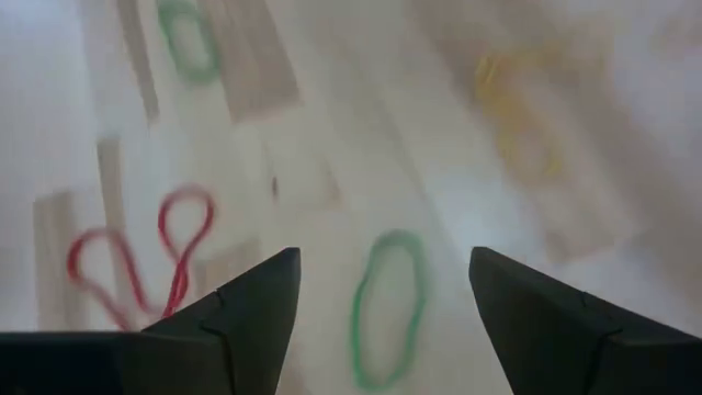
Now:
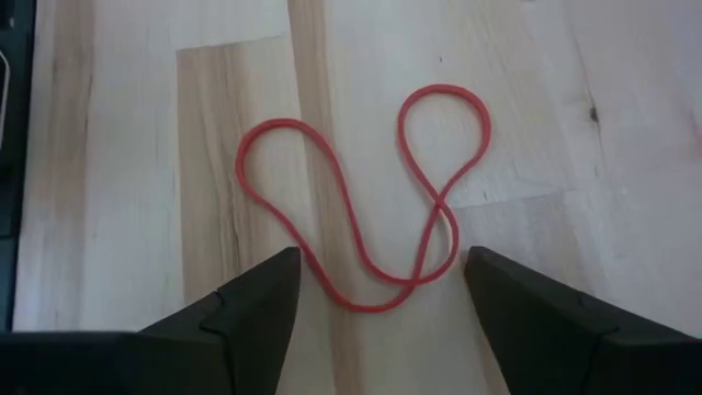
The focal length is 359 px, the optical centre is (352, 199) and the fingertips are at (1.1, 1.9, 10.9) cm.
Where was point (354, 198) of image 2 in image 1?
[136, 268]
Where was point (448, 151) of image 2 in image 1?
[188, 229]
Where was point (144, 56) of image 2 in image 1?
[13, 210]
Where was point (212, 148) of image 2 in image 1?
[56, 266]
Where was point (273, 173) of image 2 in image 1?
[91, 264]
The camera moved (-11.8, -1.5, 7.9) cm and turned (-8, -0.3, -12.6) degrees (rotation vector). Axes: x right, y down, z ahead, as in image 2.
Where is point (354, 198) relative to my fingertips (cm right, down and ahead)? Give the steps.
In image 1: (136, 268)
Lens distortion: small
With the camera's turn undone = (136, 268) rotated by (8, 0.3, 12.6) degrees = (136, 170)
Shift in x = 136 - 354 = -218 px
Pixels from centre = 136 - 352 = -216 px
Depth = (focal length * move right - pixels from centre * move ahead) / shift = (359 * (-11.8) - (-216) * 7.9) / (-218) = (-4236.2 - (-1706.4)) / (-218) = -2529.8 / (-218) = 11.6 cm
Right of the camera = (x - centre x) * depth / focal length = (354 - 352) * 11.6 / 359 = 0.1 cm
Down from the camera = (y - centre y) * depth / focal length = (198 - 199) * 11.6 / 359 = 0.0 cm
Offset = (right, down, depth) - fingertips = (0.1, 0.0, 11.6) - (1.1, 1.9, 10.9) = (-1.0, -1.9, 0.7) cm
If I closed now, would that point be between the fingertips? maybe
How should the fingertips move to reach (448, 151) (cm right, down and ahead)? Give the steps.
In image 1: (188, 229)
Lens distortion: small
With the camera's turn undone = (188, 229) rotated by (8, 0.3, 12.6) degrees = (192, 143)
Shift in x = 192 - 448 = -256 px
Pixels from centre = 192 - 352 = -160 px
Depth = (focal length * move right - pixels from centre * move ahead) / shift = (359 * (-11.8) - (-160) * 7.9) / (-256) = (-4236.2 - (-1264)) / (-256) = -2972.2 / (-256) = 11.6 cm
Right of the camera = (x - centre x) * depth / focal length = (448 - 352) * 11.6 / 359 = 3.1 cm
Down from the camera = (y - centre y) * depth / focal length = (151 - 199) * 11.6 / 359 = -1.6 cm
Offset = (right, down, depth) - fingertips = (3.1, -1.6, 11.6) - (1.1, 1.9, 10.9) = (2.0, -3.5, 0.7) cm
If I closed now, would that point be between the fingertips? no
